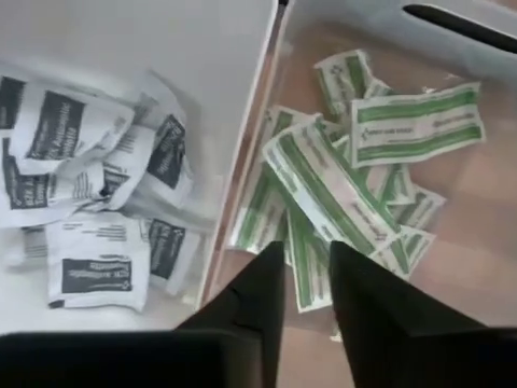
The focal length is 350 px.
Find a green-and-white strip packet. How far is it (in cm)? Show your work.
Pixel: (408, 128)
Edges: (411, 96), (421, 161)
Size in the image = sqrt((421 - 411)^2 + (161 - 96)^2) = 66 px
Real size: about 3.4 cm
Depth = focal length * real size / size in the image = 350 * 3.4 / 66 = 18.0 cm
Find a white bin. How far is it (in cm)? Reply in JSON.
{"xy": [91, 42], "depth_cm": 16.7}
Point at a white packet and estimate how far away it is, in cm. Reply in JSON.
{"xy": [97, 262], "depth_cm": 18.3}
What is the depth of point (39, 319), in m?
0.192
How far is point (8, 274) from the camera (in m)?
0.193
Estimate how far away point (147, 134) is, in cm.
17.5
